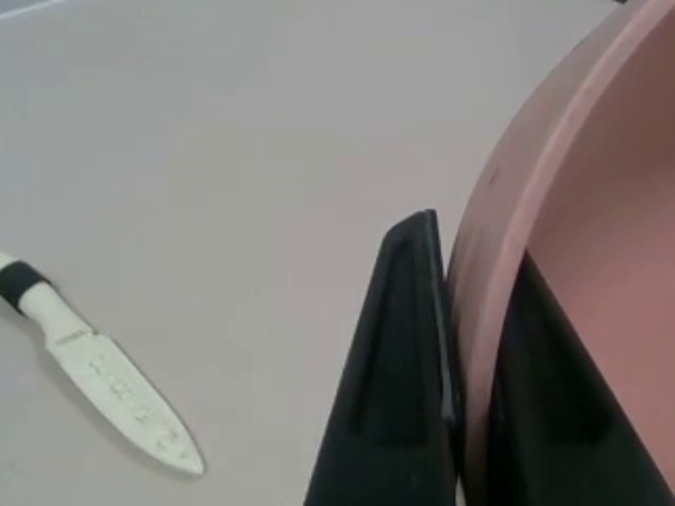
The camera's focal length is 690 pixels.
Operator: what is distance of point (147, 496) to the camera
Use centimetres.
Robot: Around 31.2cm.
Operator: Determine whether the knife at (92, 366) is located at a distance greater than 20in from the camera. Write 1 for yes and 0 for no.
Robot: 0
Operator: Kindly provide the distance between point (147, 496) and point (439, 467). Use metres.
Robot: I'd say 0.274m.
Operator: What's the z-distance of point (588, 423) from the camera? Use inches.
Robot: About 3.0in from the camera.
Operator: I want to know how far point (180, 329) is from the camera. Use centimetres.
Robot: About 38.7cm.
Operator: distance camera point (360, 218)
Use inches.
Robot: The camera is 18.2in from point (360, 218).
